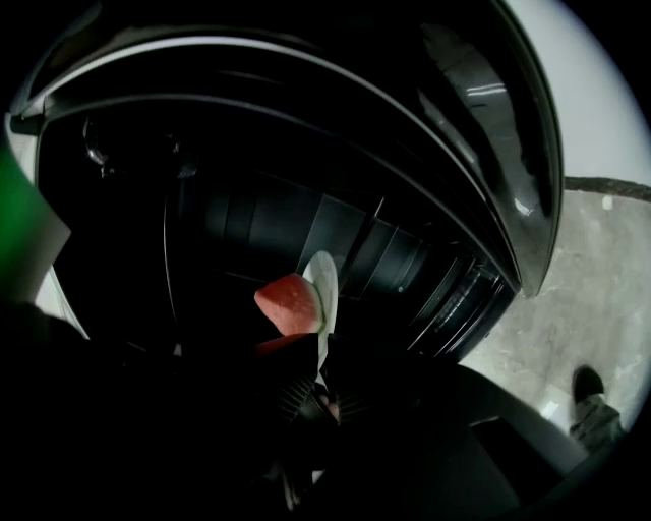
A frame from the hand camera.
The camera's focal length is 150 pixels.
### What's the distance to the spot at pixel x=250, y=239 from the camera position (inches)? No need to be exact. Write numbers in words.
Fifteen inches

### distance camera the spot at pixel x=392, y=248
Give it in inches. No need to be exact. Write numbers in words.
Nineteen inches

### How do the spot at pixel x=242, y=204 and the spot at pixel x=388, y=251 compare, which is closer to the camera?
The spot at pixel x=242, y=204

